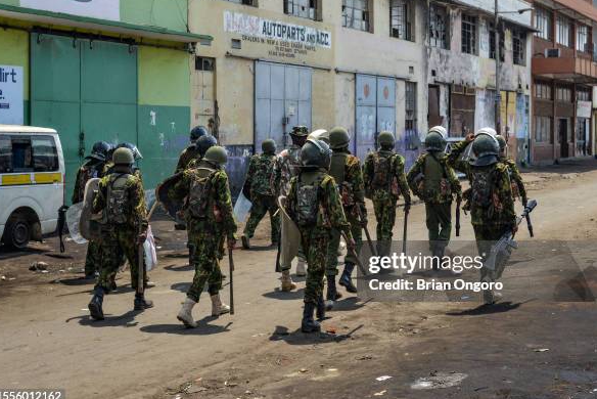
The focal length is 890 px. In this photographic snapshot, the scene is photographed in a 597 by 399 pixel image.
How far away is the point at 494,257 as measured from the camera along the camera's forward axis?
9.42 m

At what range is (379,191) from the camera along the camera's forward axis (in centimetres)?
1166

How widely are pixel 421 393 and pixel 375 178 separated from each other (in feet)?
18.9

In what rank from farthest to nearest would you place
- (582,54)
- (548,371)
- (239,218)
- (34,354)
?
(582,54) > (239,218) > (34,354) > (548,371)

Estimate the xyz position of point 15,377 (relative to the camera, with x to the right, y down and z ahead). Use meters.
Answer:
(-2.23, 1.40, 7.03)

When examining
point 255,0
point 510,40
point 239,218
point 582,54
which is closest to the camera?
point 239,218

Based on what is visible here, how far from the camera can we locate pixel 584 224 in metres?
17.9

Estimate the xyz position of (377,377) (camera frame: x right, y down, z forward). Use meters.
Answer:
(0.60, 1.34, 6.71)

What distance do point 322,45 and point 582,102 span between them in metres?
34.2

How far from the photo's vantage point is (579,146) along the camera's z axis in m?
56.3

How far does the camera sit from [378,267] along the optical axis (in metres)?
11.6

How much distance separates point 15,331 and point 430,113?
1083 inches

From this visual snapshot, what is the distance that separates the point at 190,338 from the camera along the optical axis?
27.3 ft

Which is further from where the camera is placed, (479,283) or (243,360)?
(479,283)

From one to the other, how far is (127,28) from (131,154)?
10.5 metres

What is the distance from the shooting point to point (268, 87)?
80.9 ft

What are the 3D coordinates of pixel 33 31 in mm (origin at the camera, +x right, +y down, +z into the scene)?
(-5279, -3346, 17739)

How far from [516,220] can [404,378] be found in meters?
3.56

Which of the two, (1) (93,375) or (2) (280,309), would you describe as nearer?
(1) (93,375)

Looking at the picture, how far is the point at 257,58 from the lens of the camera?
2407cm

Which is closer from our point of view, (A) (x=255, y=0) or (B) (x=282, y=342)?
(B) (x=282, y=342)

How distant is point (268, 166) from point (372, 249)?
3.67m

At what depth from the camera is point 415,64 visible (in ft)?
110
